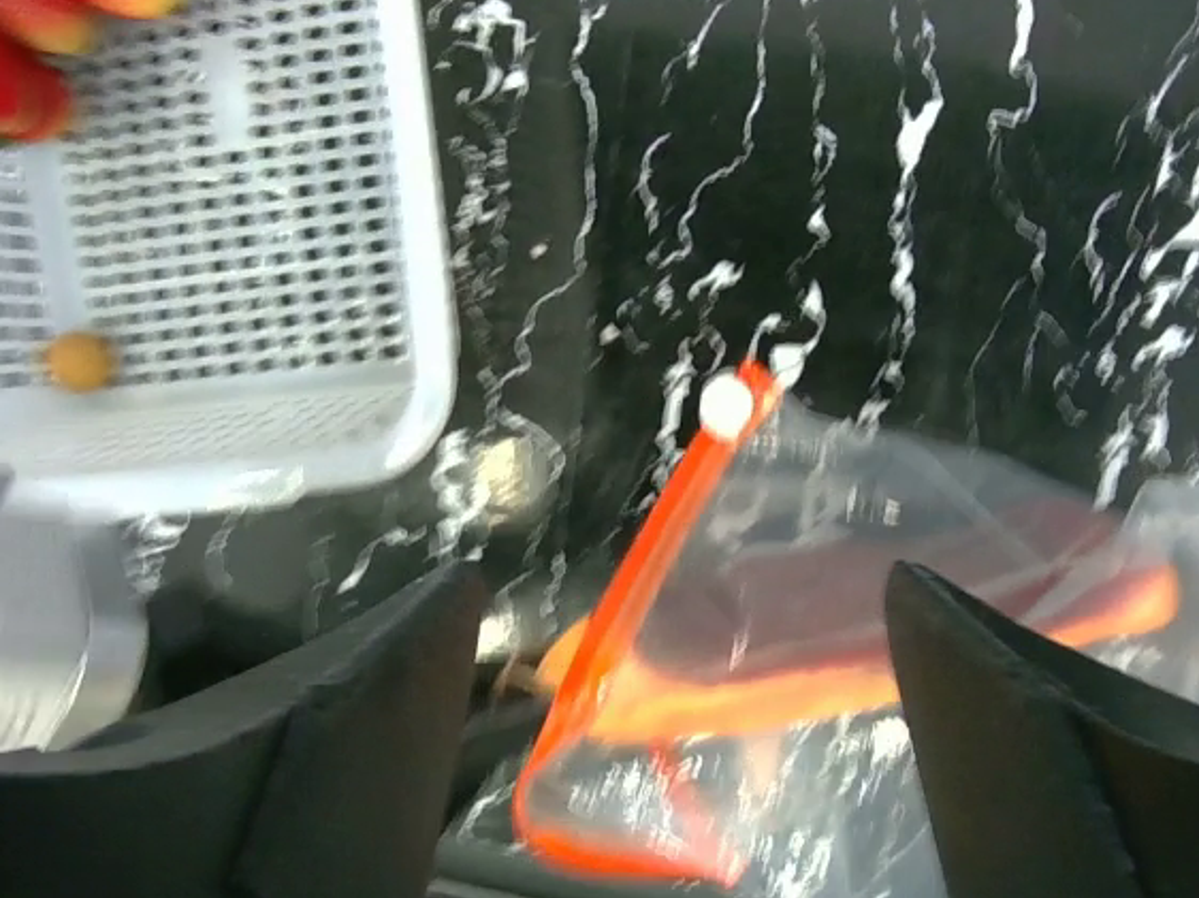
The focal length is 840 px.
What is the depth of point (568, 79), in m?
0.362
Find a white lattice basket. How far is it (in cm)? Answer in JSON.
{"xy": [235, 218], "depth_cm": 38.4}
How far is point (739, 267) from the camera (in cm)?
36.3
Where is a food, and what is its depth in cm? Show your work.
Pixel: (82, 365)
Endpoints: (81, 333), (81, 391)
Size in the image = 391 - 333 = 58 px
Actual size ~ 2.7 cm
Distance = focal length * actual size / size in the image = 840 * 2.7 / 58 = 39.1 cm
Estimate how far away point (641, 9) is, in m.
0.355
